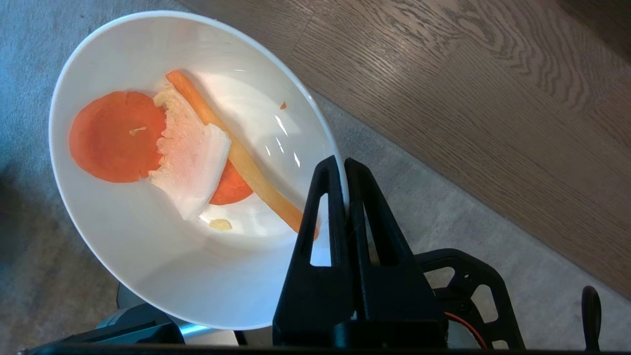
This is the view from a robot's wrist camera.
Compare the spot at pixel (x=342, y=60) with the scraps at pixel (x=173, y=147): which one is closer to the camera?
scraps at pixel (x=173, y=147)
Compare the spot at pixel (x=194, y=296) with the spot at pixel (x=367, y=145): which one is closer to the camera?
spot at pixel (x=194, y=296)
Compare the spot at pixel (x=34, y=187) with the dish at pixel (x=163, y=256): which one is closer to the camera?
dish at pixel (x=163, y=256)
